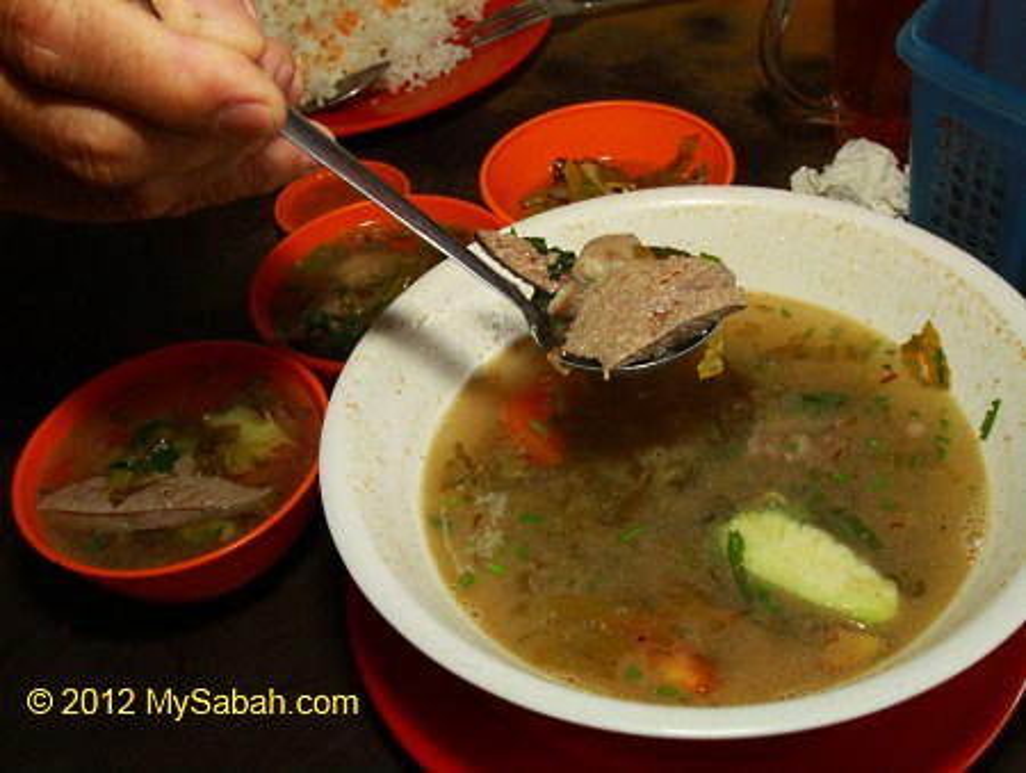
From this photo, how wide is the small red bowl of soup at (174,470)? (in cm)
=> About 11.4 centimetres.
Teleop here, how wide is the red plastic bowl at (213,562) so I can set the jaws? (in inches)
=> About 4.2 inches.
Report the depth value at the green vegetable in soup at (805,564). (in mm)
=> About 504 millimetres.
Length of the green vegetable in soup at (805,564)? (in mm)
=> About 58 millimetres.
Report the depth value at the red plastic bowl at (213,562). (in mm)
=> About 522 millimetres.
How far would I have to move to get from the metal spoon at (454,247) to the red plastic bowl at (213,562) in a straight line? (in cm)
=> About 12.6 centimetres.
